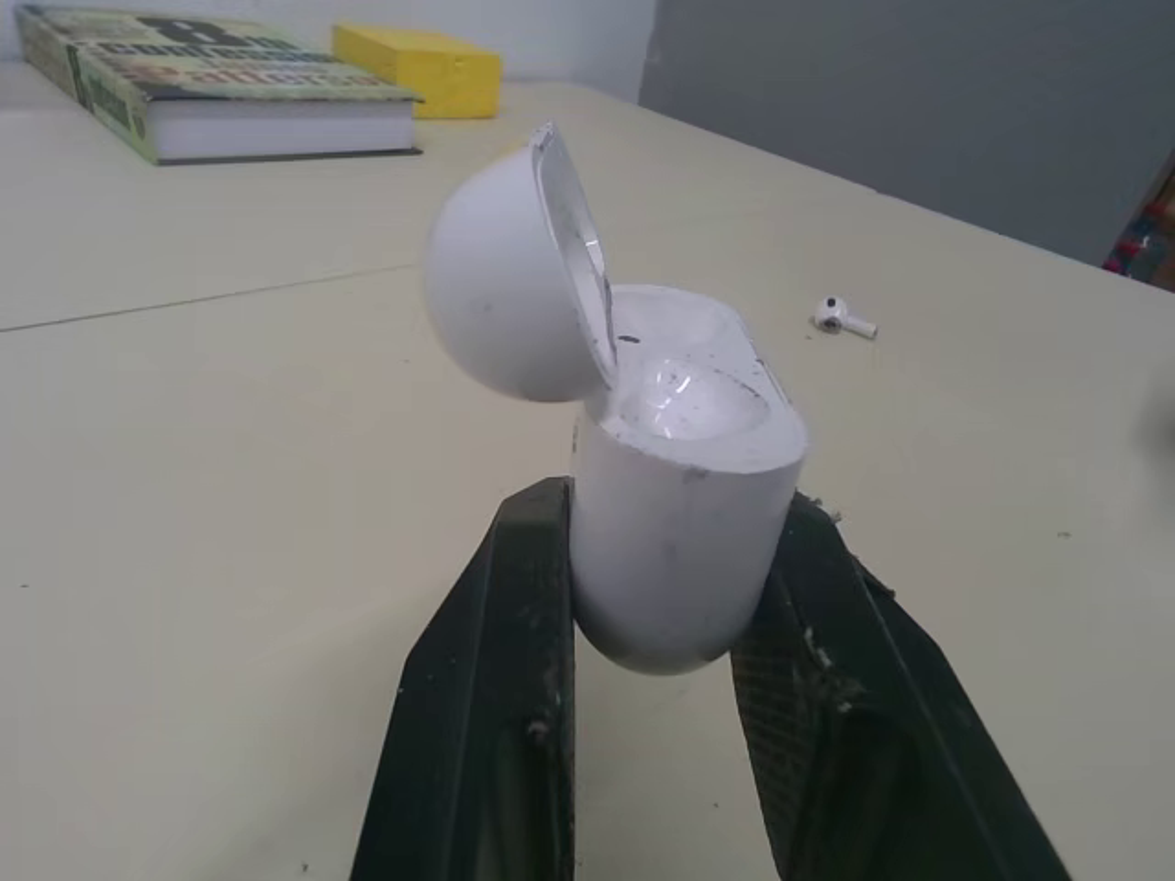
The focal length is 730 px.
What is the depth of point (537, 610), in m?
0.065
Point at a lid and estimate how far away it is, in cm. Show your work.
Pixel: (516, 283)
Edges: (478, 173), (557, 400)
Size in pixels = sqrt((557 - 478)^2 + (400 - 173)^2) = 240 px
Actual size: about 2.1 cm
Distance from the camera = focal length * actual size / size in pixels = 730 * 2.1 / 240 = 6.4 cm
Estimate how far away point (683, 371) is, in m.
0.067
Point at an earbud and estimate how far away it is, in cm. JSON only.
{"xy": [834, 316], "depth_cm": 33.1}
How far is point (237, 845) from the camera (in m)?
0.115
